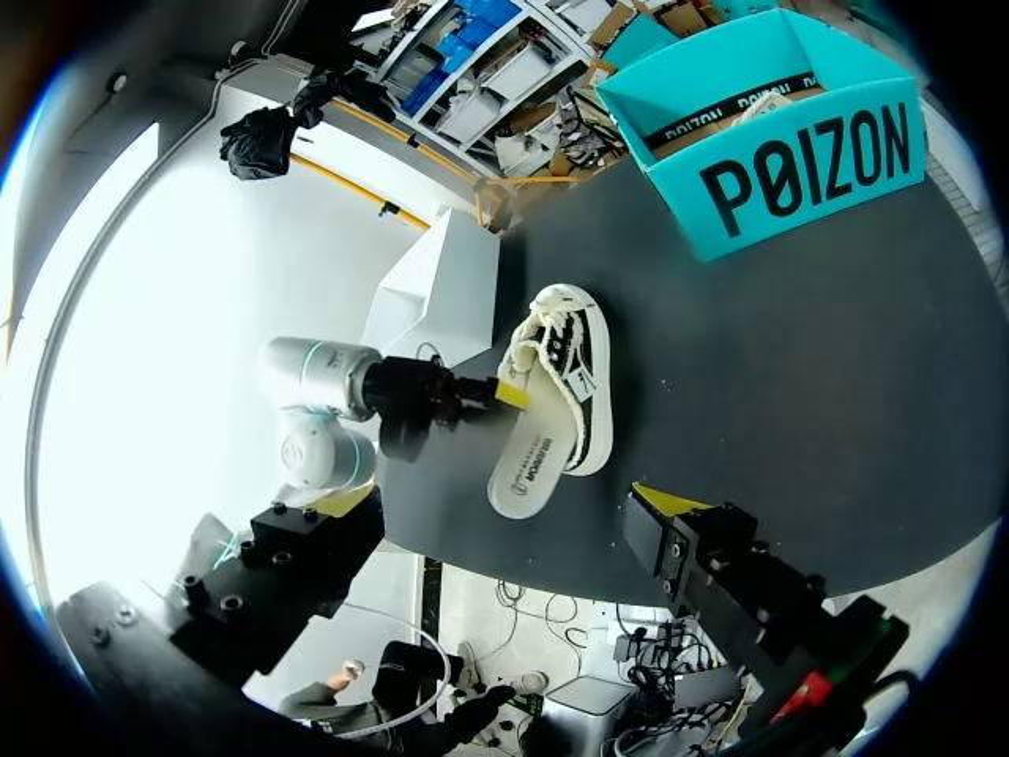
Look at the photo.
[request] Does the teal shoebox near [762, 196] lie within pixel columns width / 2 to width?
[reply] yes
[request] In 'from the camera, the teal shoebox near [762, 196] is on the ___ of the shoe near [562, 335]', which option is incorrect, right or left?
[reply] left
